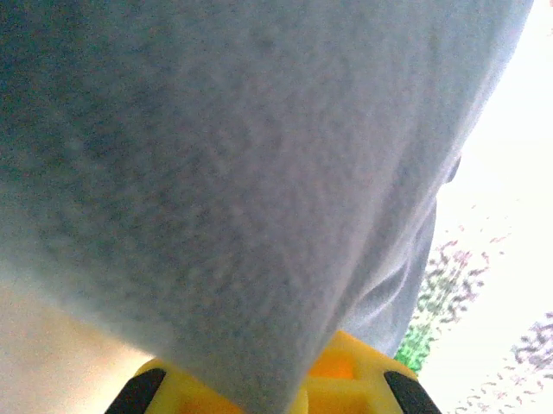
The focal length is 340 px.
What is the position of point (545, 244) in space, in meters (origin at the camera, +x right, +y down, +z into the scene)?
(0.278, 0.035, 0.340)

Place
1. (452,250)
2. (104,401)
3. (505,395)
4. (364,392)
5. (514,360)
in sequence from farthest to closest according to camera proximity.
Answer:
(505,395)
(514,360)
(452,250)
(104,401)
(364,392)

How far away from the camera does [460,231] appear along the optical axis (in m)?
0.391

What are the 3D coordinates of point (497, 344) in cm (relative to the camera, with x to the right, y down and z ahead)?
(31.0, 18.4, 45.9)

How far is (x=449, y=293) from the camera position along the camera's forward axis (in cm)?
45.8

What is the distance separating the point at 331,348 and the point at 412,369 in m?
0.661

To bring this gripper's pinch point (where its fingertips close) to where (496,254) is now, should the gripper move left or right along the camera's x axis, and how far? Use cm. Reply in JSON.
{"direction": "right", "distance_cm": 25.4}

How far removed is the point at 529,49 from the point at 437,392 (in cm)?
59.3

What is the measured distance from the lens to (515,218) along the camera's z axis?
343mm

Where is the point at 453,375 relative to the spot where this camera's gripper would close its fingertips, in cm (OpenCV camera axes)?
(30.2, 24.2, 46.5)

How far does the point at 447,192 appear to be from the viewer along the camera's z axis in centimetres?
37.1

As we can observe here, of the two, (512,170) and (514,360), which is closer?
(512,170)

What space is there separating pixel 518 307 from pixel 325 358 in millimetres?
447

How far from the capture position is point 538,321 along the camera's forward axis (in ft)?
1.306

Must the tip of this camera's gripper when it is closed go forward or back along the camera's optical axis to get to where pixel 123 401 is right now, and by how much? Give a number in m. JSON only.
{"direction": "back", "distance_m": 0.039}

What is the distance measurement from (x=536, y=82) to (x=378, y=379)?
31.3 centimetres

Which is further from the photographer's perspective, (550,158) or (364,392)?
(550,158)

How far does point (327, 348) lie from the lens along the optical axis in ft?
0.239

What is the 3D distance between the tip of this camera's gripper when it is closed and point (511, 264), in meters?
0.391

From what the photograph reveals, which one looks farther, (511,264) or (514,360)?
(514,360)

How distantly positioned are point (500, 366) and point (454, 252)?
21.4cm

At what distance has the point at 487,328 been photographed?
1.484 ft

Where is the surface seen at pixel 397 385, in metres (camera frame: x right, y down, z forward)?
(0.022, 0.031, 0.059)

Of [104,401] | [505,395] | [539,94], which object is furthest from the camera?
[505,395]

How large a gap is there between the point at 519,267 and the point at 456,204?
99 mm

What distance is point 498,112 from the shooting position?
0.296m

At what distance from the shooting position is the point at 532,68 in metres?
0.264
